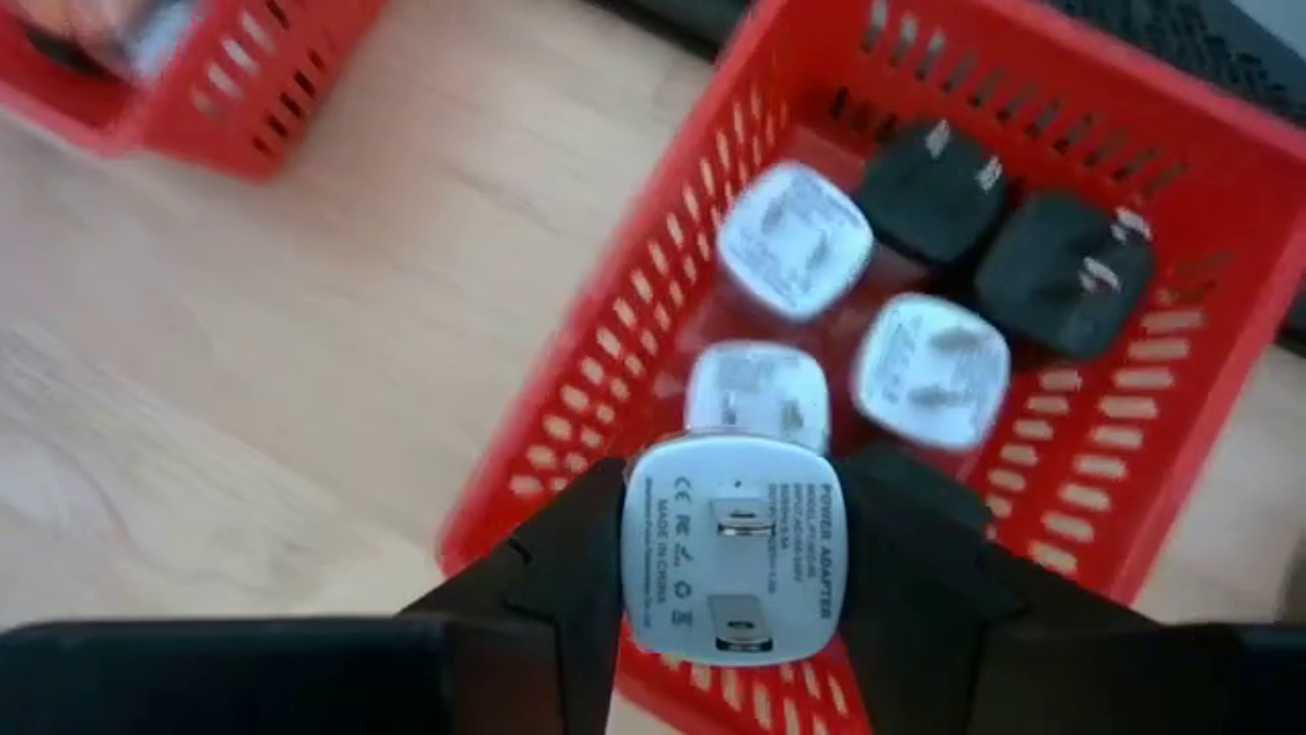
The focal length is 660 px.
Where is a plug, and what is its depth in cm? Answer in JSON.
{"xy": [731, 517], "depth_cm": 8.4}
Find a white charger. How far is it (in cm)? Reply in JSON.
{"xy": [931, 370], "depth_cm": 13.5}
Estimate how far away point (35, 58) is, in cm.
17.3
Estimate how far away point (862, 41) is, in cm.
14.6
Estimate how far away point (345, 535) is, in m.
0.177
